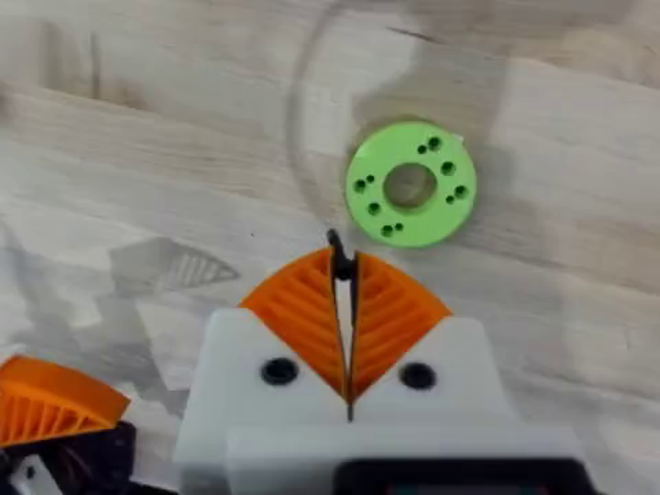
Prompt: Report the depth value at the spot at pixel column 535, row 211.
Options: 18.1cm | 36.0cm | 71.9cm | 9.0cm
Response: 36.0cm

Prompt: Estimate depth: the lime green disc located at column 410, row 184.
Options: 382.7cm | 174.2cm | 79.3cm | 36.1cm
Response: 36.1cm

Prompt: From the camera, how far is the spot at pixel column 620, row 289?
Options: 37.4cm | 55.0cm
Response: 37.4cm

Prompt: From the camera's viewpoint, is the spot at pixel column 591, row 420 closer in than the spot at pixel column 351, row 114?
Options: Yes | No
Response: No

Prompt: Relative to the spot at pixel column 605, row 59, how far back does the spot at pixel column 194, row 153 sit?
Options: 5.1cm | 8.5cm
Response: 5.1cm

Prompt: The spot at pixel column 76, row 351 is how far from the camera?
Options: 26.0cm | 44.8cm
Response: 44.8cm

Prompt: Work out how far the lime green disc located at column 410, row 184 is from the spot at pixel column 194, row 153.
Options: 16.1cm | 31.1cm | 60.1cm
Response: 16.1cm

